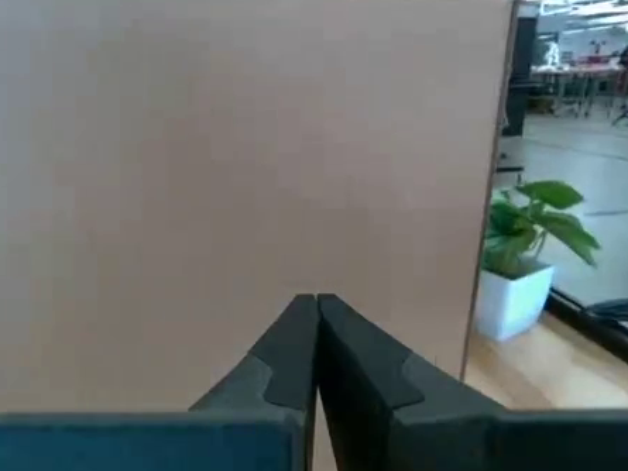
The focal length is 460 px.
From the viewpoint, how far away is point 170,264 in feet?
0.575

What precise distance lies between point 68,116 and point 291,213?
0.289ft

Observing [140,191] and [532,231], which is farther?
[532,231]

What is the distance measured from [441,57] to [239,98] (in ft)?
0.264

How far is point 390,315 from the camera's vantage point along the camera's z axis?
0.209 metres

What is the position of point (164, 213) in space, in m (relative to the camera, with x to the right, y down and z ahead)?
(-0.057, -0.008, 0.169)

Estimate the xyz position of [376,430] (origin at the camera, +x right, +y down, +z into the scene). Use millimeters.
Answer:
(8, 27, 64)

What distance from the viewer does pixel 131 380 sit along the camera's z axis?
0.183 metres

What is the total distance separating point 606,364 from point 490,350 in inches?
3.69

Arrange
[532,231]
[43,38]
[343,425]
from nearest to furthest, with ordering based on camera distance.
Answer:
[343,425] → [43,38] → [532,231]

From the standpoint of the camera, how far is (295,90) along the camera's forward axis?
17.0 cm

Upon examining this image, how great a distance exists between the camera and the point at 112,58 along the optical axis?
0.494 ft

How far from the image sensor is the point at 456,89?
0.188 metres

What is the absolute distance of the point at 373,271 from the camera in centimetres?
20.0

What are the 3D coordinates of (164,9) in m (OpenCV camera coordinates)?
(-0.051, -0.077, 0.151)

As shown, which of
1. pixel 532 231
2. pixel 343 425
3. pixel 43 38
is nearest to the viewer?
pixel 343 425

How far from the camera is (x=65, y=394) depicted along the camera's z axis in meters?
0.177

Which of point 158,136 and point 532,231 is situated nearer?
point 158,136

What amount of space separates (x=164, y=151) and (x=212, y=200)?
0.083ft

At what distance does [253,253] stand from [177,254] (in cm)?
3.0

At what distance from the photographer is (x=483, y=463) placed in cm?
3.9

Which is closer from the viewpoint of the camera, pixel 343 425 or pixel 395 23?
pixel 343 425

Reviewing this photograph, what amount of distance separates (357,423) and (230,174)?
12.0 centimetres
